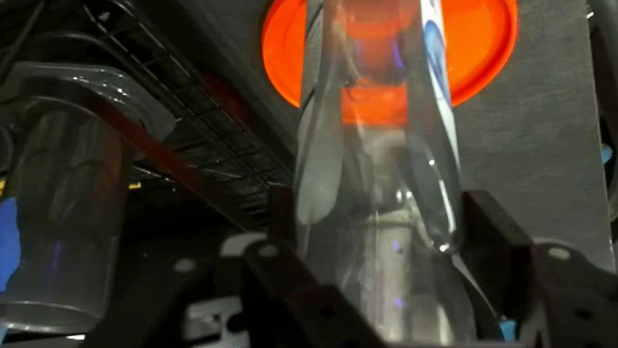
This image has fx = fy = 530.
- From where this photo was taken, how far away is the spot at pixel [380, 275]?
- The spot at pixel [380, 275] sits about 5.7in away.
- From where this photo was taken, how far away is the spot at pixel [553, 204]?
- The spot at pixel [553, 204] sits about 21.7in away.
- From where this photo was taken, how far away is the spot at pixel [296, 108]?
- The spot at pixel [296, 108] sits about 15.7in away.
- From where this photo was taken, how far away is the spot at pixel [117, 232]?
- The spot at pixel [117, 232] sits about 11.4in away.
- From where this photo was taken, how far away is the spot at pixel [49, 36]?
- The spot at pixel [49, 36] sits about 9.0in away.
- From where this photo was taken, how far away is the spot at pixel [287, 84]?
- The spot at pixel [287, 84] sits about 14.0in away.
